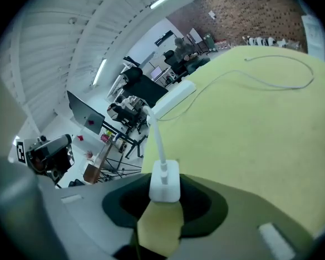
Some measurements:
Which one is deeper in the image, the surface at (179, 94) or the surface at (145, 78)? The surface at (145, 78).
Of the two, the surface at (216, 149) and the surface at (129, 172), which is closest to the camera? The surface at (216, 149).
Give me the range from the camera to the surface at (113, 100). No need to be exact. Spell it out. Three hundred eighty-three centimetres.
How far from the camera would you say the surface at (152, 58) is? No need to be exact. Spell it out. Three hundred fifty-five centimetres.
